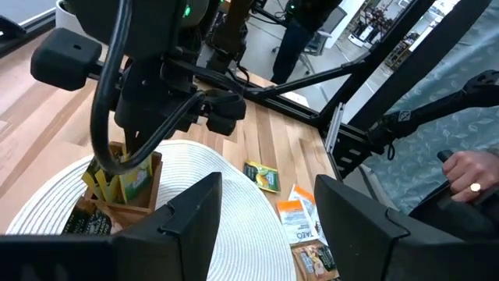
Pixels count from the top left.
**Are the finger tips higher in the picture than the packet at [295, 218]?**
Yes.

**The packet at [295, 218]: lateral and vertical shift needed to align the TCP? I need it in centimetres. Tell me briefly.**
7.1 cm to the right and 24.0 cm down, roughly.

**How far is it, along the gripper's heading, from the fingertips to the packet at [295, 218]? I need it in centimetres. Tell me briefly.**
30.2 cm in the pointing direction.

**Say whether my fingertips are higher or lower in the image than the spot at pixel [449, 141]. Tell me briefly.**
The fingertips are lower in the image.

